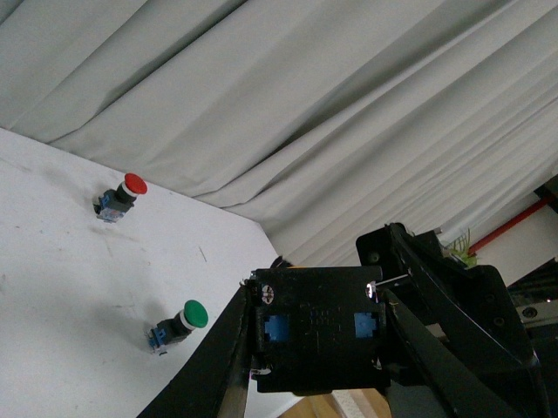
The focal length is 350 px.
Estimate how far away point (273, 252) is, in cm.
103.4
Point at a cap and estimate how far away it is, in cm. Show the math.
Position in the image: (194, 311)
Opposite edges: (185, 303), (206, 325)
Span in pixels = √((206 - 185)² + (325 - 303)²) = 30 px
Real span ≈ 3.9 cm
Depth = focal length × real span / span in pixels = 350 × 3.9 / 30 = 45.5 cm
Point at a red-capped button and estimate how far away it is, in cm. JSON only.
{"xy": [134, 182], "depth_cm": 50.3}
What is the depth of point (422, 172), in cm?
116.8
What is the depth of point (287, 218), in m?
1.067
